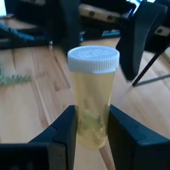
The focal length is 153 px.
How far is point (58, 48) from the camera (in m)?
0.506
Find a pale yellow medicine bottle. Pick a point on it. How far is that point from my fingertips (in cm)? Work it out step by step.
Where the fingertips would meet: at (92, 110), depth ≈ 10.9 cm
Pale yellow medicine bottle: at (92, 96), depth ≈ 8.4 cm
Forward = object depth - fingertip depth = 8.4 - 10.9 = -2.5 cm
Right of the fingertips ≈ -0.2 cm
Down from the fingertips ≈ -1.2 cm
Total distance = √(forward² + right² + down²) = √((-2.5)² + (-0.2)² + (-1.2)²) = 2.8 cm
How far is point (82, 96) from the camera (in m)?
0.086
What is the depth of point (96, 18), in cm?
16.1
